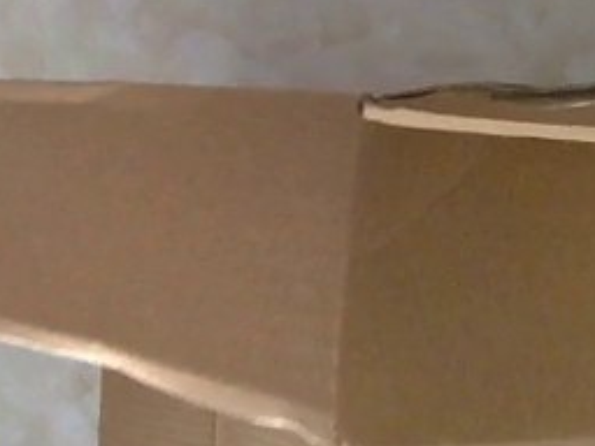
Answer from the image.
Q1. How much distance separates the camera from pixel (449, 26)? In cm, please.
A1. Somewhere near 27.6 centimetres.

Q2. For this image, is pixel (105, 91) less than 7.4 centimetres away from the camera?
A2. No

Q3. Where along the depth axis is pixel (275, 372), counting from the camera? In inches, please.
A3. Estimated at 5.3 inches.

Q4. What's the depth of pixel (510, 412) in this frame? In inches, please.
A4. Around 5.4 inches.

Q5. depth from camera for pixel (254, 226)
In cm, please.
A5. The depth is 13.7 centimetres.

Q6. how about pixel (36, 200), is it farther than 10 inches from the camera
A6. No

